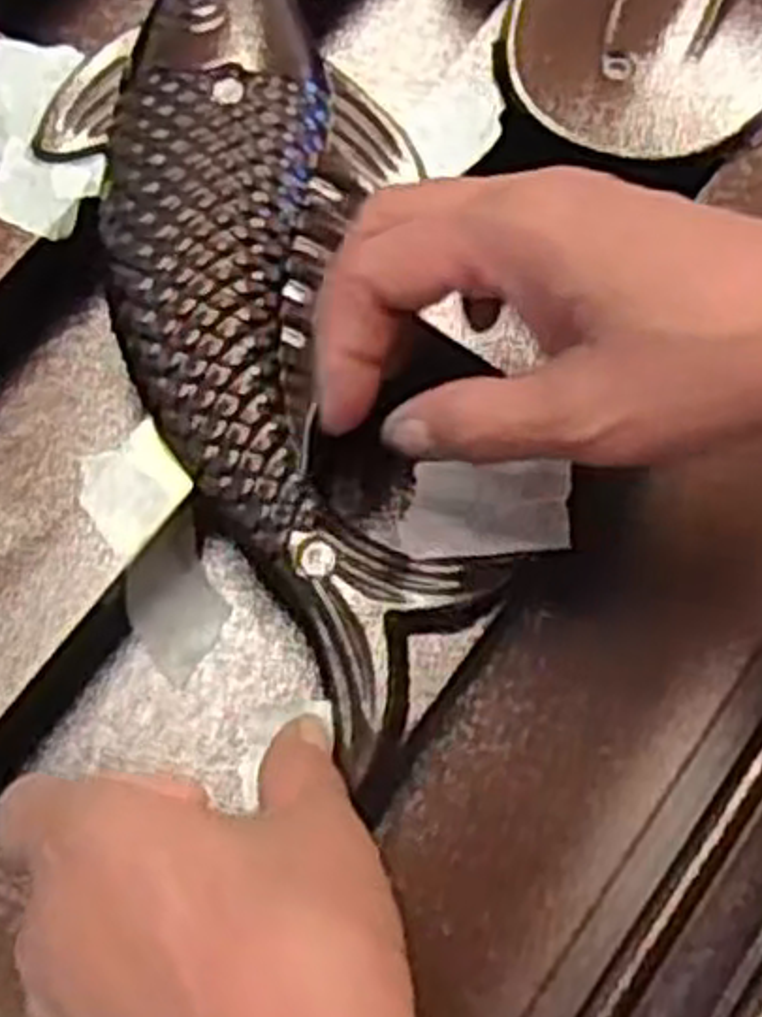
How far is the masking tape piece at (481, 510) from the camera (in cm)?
38.6
